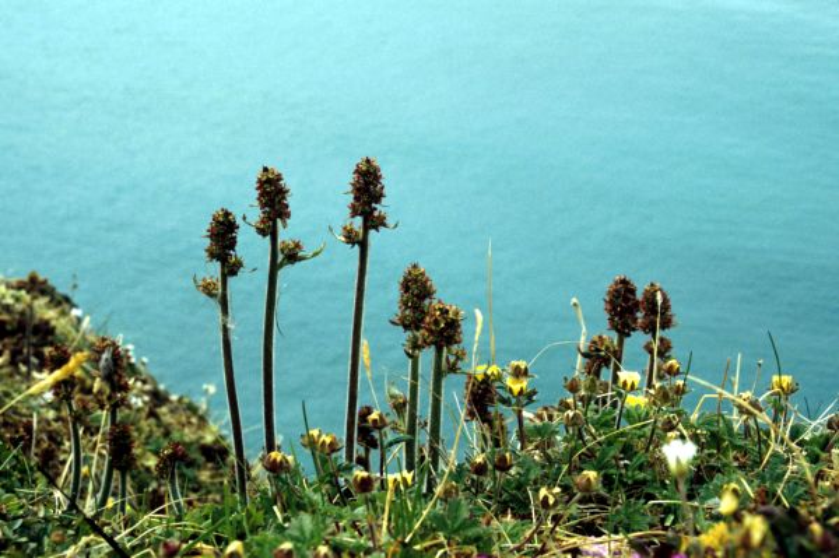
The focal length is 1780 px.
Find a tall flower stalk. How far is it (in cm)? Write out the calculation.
Pixel: (361, 238)
Edges: (347, 459), (367, 157)
Size in pixels = √((367 - 347)² + (459 - 157)²) = 303 px
Actual size ≈ 19.0 cm
Depth = focal length · actual size / size in pixels = 1780 · 19.0 / 303 = 111.6 cm
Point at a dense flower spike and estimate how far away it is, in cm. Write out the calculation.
Pixel: (368, 193)
Edges: (365, 157), (371, 230)
Size in pixels = √((371 - 365)² + (230 - 157)²) = 73 px
Actual size ≈ 4.6 cm
Depth = focal length · actual size / size in pixels = 1780 · 4.6 / 73 = 112.2 cm
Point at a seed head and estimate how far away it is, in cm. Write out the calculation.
Pixel: (414, 298)
Edges: (409, 332), (418, 265)
Size in pixels = √((418 - 409)² + (332 - 265)²) = 68 px
Actual size ≈ 4.2 cm
Depth = focal length · actual size / size in pixels = 1780 · 4.2 / 68 = 109.9 cm
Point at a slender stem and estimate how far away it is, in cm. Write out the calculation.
Pixel: (355, 344)
Edges: (347, 462), (364, 221)
Size in pixels = √((364 - 347)² + (462 - 221)²) = 242 px
Actual size ≈ 15.3 cm
Depth = focal length · actual size / size in pixels = 1780 · 15.3 / 242 = 112.5 cm
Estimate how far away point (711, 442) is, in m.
1.176
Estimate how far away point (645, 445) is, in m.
1.151
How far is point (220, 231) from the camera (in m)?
1.090
